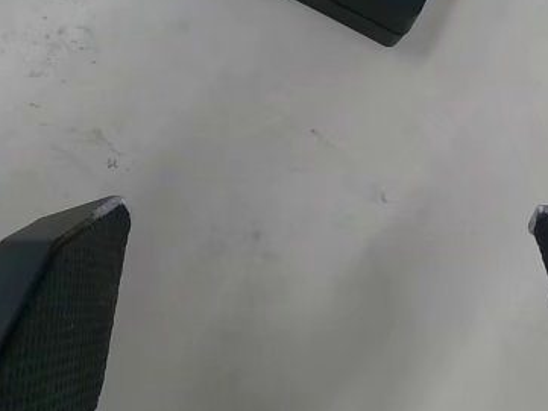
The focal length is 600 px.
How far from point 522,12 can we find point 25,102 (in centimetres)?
14.1

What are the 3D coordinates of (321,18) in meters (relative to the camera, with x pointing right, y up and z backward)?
(0.013, 0.052, -0.163)

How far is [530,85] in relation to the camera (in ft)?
0.544

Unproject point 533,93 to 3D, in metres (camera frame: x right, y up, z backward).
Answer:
(0.074, 0.032, -0.165)

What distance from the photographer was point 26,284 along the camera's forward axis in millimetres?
69

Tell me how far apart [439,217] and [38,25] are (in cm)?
11.5

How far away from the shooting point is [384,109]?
0.160 metres

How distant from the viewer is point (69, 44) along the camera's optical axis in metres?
0.152

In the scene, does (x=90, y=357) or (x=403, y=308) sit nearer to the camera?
(x=90, y=357)

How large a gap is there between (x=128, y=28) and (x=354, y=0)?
0.060m

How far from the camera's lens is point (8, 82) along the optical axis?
0.148 m

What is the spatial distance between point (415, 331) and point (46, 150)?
0.332ft

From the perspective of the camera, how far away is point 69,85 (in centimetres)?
15.0

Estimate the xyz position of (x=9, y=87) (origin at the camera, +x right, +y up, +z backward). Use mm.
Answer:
(-66, 30, -148)

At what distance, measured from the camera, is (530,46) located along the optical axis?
0.553 ft

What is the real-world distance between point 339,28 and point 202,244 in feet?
0.234

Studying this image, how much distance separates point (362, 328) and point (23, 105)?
0.100m

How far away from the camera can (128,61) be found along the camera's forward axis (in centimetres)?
15.3

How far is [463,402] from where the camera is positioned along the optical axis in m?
0.144
